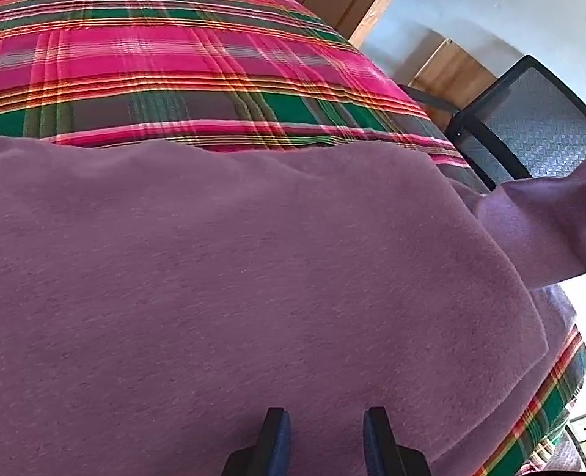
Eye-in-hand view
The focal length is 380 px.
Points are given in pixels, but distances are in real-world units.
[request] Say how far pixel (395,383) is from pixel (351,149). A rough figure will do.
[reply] 137 mm.
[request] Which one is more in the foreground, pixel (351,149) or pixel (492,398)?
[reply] Pixel (492,398).
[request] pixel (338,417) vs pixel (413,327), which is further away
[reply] Pixel (413,327).
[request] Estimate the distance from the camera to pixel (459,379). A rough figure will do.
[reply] 142 mm.
